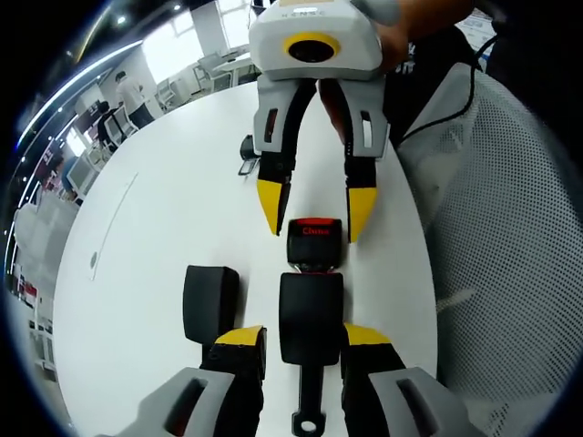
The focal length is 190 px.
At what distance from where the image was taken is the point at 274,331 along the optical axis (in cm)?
15.6

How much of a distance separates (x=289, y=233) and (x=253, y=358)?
11.8 centimetres

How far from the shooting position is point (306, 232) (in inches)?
6.65

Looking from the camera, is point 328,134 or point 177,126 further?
point 177,126

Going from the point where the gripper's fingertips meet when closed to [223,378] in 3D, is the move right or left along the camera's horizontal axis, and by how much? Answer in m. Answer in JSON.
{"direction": "left", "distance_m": 0.032}

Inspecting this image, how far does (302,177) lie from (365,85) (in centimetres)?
14.7

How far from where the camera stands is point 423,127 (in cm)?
20.0

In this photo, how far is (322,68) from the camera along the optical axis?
0.092 m

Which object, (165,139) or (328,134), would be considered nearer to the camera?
(328,134)

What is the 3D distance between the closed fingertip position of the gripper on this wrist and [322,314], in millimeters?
22

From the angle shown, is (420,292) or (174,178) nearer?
(420,292)

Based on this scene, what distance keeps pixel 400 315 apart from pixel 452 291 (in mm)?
69

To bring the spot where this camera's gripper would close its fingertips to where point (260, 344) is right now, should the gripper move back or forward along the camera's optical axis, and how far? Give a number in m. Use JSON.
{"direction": "back", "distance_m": 0.030}

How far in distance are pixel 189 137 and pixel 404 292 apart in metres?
0.485

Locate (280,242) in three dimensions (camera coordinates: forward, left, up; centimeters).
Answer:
(19.9, 2.0, -1.2)

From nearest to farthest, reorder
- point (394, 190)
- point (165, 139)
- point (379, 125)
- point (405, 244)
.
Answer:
point (379, 125) < point (405, 244) < point (394, 190) < point (165, 139)

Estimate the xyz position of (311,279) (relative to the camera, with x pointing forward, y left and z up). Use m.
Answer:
(0.145, -0.009, -0.037)

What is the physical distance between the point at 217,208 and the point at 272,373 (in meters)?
0.199

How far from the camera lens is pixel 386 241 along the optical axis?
7.31 inches

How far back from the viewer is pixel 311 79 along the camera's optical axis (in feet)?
0.403

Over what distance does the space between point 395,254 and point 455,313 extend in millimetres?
96

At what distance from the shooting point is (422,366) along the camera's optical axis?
12.1 cm

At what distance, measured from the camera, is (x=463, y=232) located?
0.151m

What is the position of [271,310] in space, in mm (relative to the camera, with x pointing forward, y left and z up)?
(166, 26, -74)

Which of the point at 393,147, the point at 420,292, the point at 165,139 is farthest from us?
the point at 165,139

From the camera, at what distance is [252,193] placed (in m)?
0.236

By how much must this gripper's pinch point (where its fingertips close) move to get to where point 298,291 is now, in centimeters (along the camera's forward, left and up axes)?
(2.7, 0.5, 1.2)
